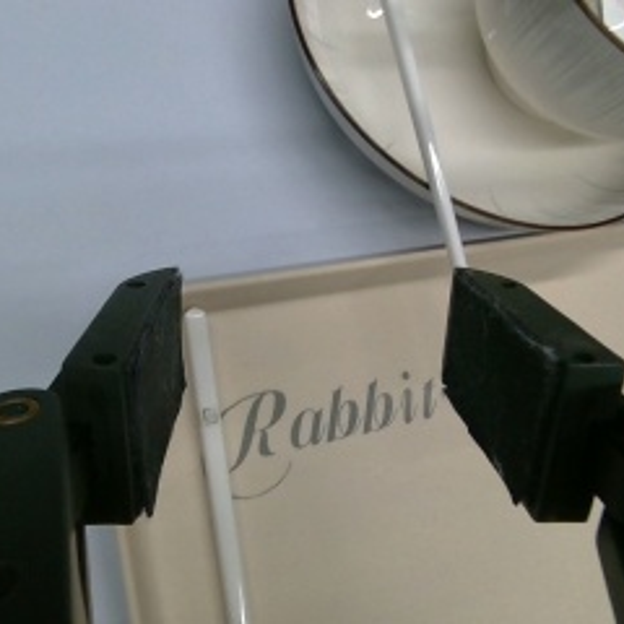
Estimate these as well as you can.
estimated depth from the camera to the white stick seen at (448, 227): 7.1in
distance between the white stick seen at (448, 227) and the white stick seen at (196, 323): 3.4in
